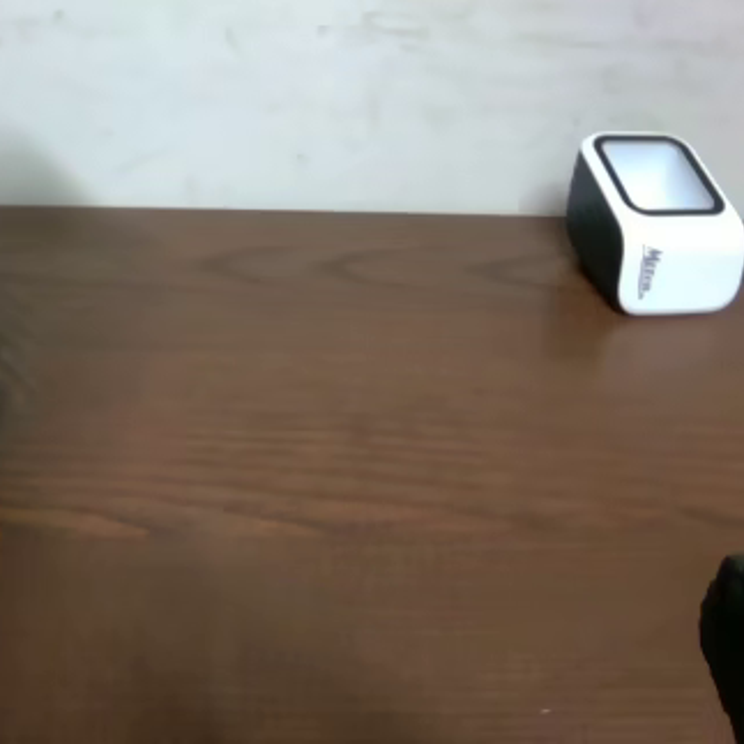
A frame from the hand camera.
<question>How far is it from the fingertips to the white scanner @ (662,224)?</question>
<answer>About 428 millimeters.</answer>
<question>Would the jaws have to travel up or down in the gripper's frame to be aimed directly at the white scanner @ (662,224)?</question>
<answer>Down.</answer>
